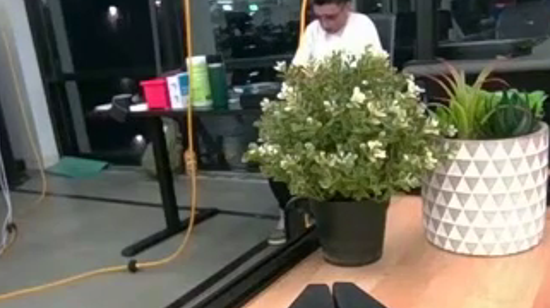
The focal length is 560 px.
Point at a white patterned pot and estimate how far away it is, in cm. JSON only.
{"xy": [484, 190], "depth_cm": 56.5}
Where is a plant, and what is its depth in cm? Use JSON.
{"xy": [346, 125], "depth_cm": 51.2}
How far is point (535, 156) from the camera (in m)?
0.560
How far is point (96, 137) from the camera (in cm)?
498.4
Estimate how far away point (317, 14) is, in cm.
306.5
